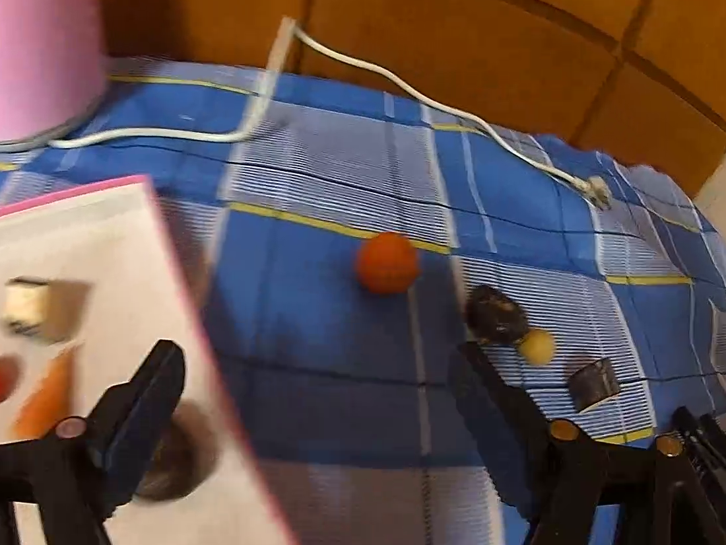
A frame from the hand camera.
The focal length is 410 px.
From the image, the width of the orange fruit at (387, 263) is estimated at 0.04 meters.
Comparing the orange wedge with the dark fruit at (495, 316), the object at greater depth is the dark fruit.
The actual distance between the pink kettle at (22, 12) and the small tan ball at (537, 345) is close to 0.42 meters.
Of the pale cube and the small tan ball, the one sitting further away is the small tan ball.
